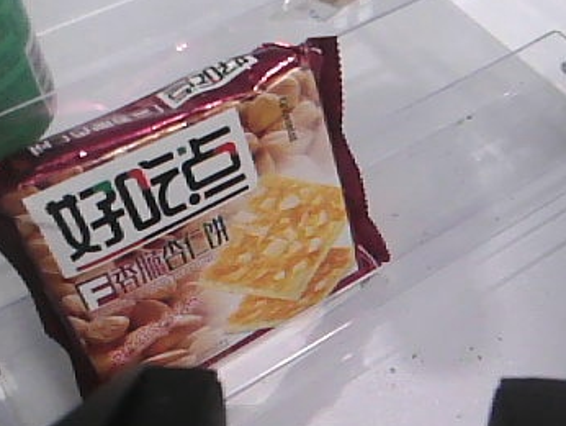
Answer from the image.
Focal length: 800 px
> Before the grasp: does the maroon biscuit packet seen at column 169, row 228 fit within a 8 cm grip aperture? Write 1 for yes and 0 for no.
0
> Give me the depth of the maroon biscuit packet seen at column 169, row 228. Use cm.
29.9
